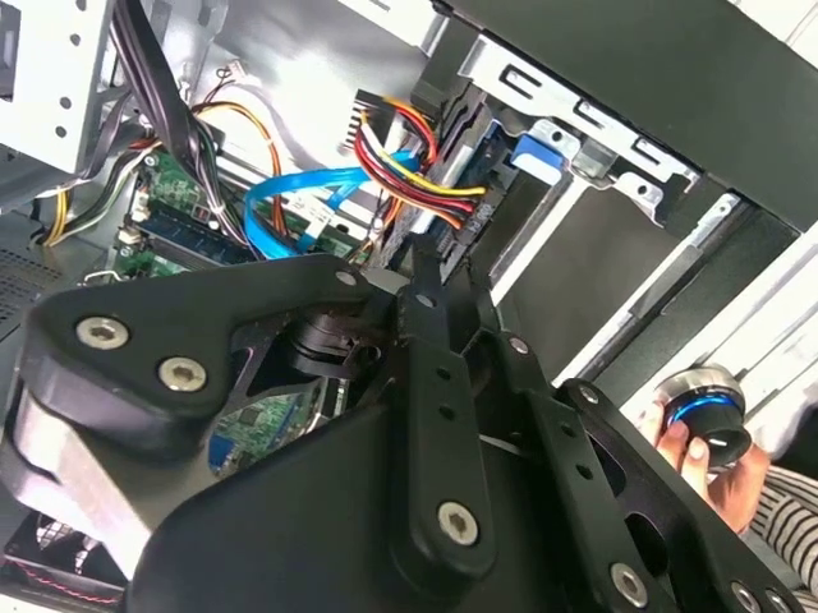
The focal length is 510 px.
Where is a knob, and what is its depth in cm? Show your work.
Location: (706, 423)
Edge pixels: (695, 366), (713, 472)
Span in pixels = √((713 − 695)² + (472 − 366)²) = 108 px
True span ≈ 8.5 cm
Distance from the camera = focal length × true span ÷ span in pixels = 510 × 8.5 ÷ 108 = 40.1 cm
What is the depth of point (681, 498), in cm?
9.2
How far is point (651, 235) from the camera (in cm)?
20.6
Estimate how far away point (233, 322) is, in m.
0.082
